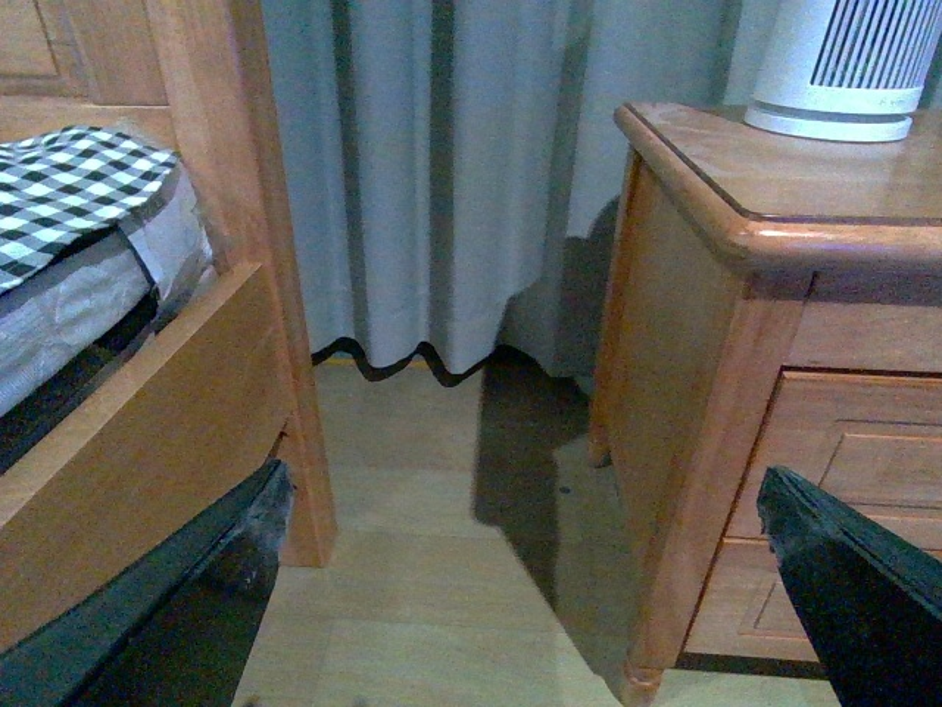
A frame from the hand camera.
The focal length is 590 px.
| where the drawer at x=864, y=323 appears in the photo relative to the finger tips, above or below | Above. |
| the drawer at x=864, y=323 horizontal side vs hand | Right. |
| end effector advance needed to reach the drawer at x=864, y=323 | 22.4 centimeters. |
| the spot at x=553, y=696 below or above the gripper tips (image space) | Below. |
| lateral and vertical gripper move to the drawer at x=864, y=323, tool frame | Right: 21.9 centimeters, down: 7.9 centimeters. |
